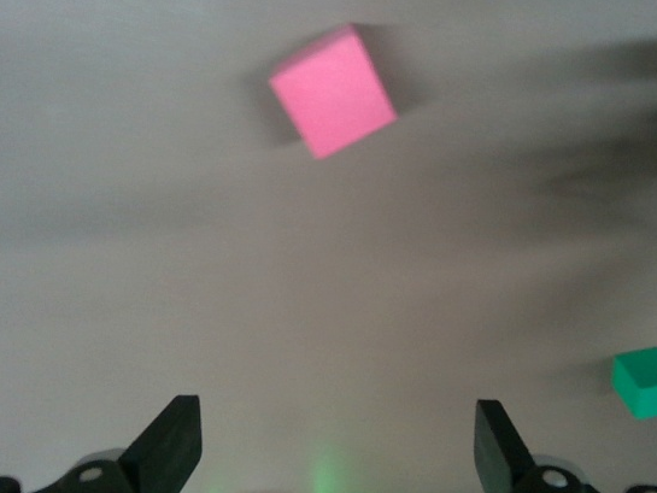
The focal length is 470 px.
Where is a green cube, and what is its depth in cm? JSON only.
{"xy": [649, 382], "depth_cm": 48.3}
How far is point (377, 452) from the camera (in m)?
0.573
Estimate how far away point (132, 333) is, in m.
0.452
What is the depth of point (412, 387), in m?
0.518
